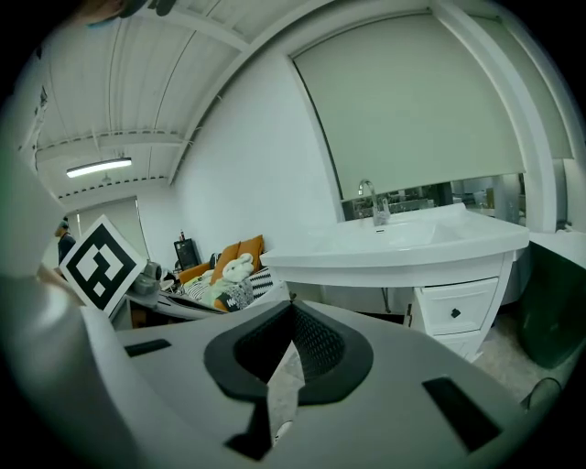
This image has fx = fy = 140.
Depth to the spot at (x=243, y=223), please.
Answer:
150.7 cm
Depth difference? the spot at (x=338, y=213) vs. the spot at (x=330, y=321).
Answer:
86.6 cm
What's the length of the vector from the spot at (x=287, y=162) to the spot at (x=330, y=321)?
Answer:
111.1 cm
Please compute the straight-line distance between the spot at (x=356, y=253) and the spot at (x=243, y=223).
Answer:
135.1 cm
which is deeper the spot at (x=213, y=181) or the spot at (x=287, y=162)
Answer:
the spot at (x=213, y=181)
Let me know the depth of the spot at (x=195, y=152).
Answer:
191.3 cm
